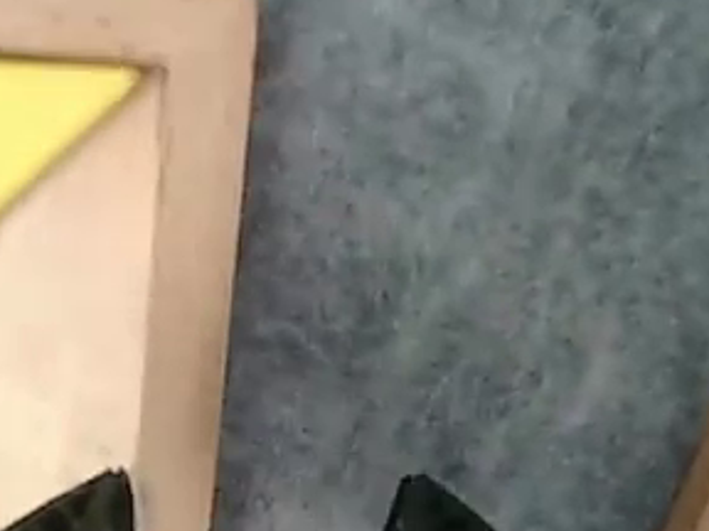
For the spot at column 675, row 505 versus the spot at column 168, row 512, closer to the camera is the spot at column 168, row 512.
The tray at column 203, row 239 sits 13.4 cm from the camera.
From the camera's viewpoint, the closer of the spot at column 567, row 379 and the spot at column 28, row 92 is the spot at column 28, row 92.
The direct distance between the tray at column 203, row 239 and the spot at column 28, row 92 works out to 2.7 cm.
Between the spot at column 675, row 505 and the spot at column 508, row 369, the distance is 3.3 cm.
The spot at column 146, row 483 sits 13.8 cm from the camera.
